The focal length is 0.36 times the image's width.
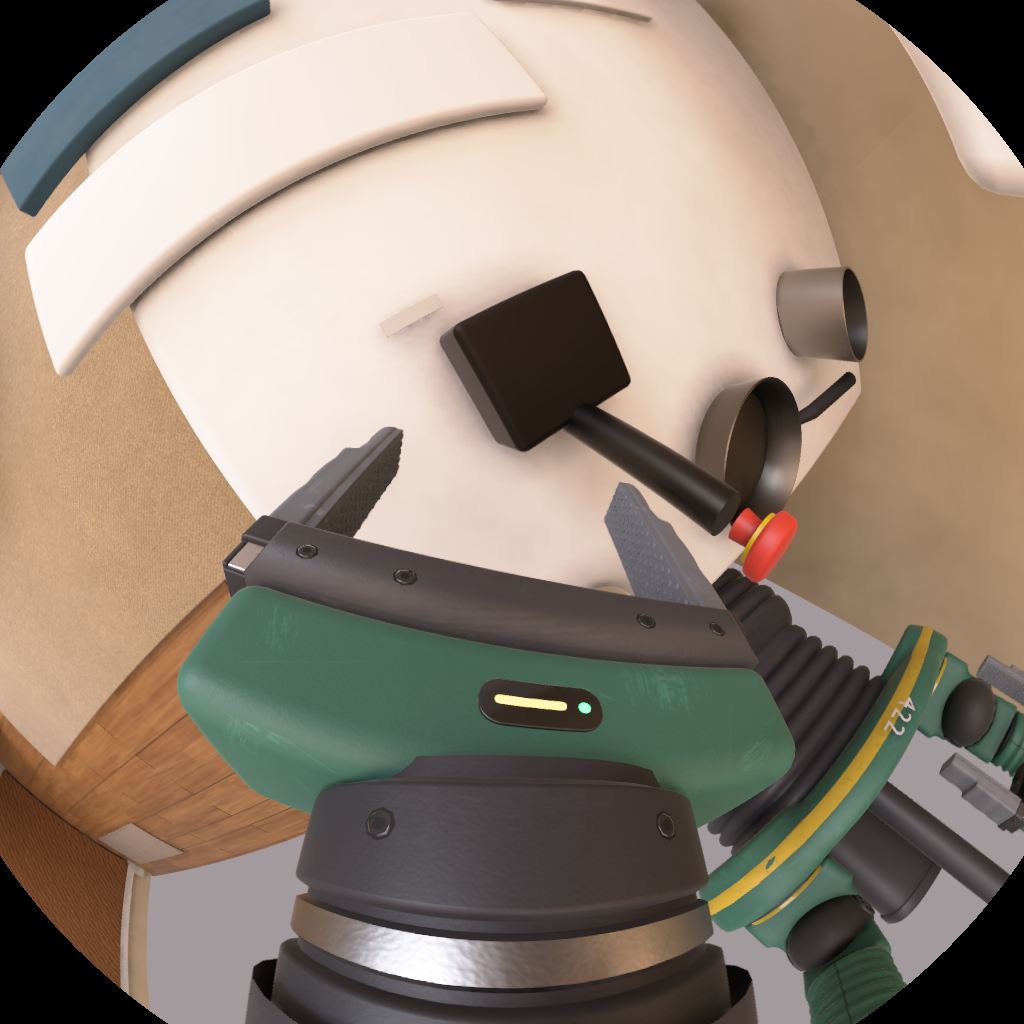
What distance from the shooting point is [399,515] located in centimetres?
25.8

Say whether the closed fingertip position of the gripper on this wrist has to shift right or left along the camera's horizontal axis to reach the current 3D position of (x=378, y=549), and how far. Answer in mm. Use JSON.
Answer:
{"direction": "left", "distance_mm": 26}

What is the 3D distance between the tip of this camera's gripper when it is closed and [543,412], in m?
0.061

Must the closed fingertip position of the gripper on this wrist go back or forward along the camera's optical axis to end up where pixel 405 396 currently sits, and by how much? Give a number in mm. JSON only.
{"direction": "forward", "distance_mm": 50}

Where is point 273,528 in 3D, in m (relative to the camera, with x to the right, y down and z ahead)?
(-0.061, 0.004, 0.081)

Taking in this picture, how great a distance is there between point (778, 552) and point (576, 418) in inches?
5.64

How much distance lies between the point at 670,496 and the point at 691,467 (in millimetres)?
19

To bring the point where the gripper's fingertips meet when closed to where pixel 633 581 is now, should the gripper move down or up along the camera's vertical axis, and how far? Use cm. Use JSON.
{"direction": "down", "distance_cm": 4.7}

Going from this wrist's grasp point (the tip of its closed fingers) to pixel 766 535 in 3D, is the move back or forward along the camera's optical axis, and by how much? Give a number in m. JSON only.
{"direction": "back", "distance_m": 0.053}

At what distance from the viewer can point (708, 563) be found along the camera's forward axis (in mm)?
418

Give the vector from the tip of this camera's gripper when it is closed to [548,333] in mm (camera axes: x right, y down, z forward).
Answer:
(24, -91, 23)

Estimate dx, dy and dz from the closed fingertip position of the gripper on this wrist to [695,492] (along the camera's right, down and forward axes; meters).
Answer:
(0.090, 0.008, -0.020)

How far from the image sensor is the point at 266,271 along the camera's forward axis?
0.557 feet

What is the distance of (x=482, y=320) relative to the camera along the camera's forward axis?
0.627ft

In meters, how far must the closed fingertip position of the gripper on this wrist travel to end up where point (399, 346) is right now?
0.123

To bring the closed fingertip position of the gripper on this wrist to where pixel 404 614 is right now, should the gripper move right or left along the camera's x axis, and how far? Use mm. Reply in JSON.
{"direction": "left", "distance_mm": 17}

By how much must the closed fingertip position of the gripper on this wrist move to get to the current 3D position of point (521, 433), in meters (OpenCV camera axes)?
(0.007, -0.029, 0.036)

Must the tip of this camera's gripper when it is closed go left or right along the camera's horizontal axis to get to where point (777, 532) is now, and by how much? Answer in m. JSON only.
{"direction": "right", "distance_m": 0.114}

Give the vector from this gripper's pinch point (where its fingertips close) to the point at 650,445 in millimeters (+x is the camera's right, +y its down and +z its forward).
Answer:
(77, -18, 5)
